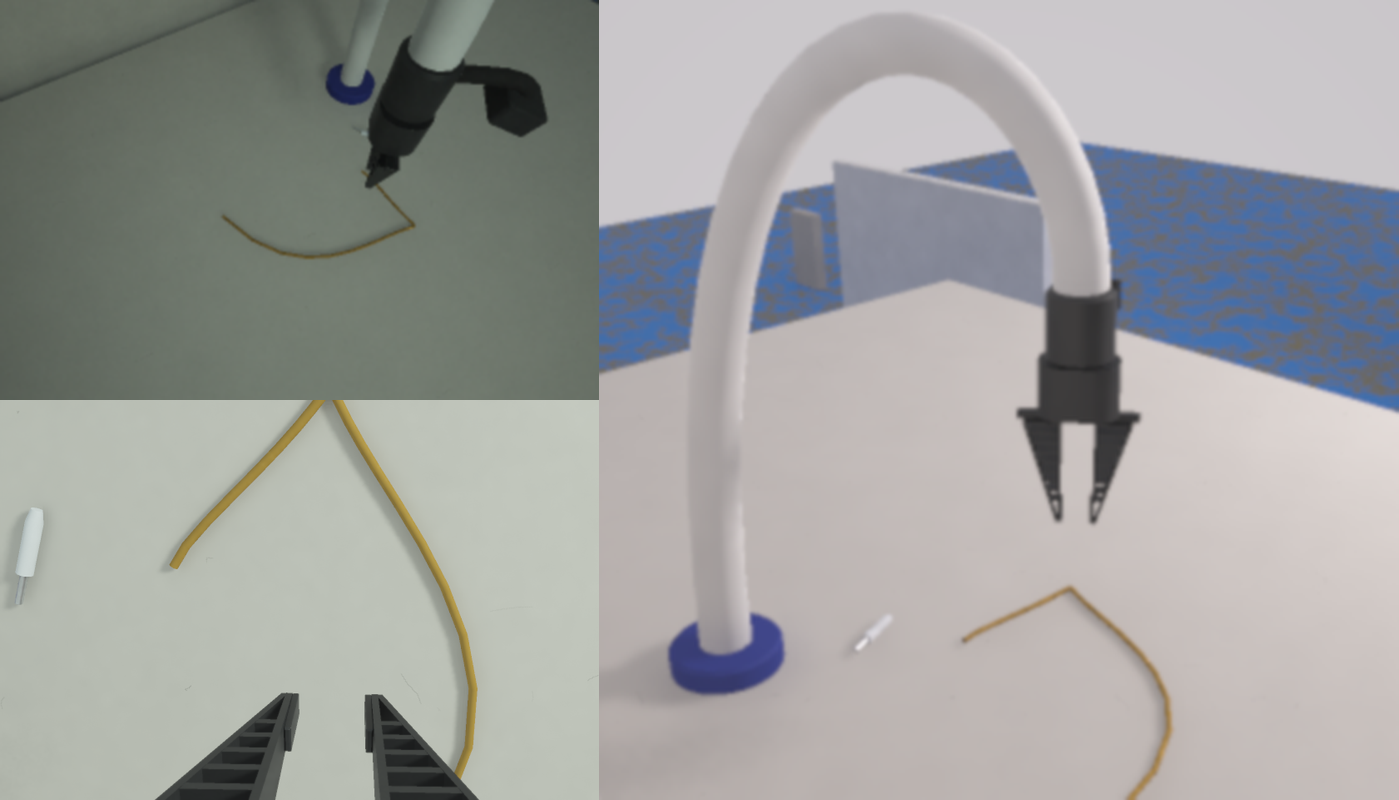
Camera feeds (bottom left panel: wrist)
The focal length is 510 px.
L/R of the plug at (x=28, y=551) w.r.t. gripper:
Left.
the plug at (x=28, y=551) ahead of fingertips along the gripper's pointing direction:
5 in.
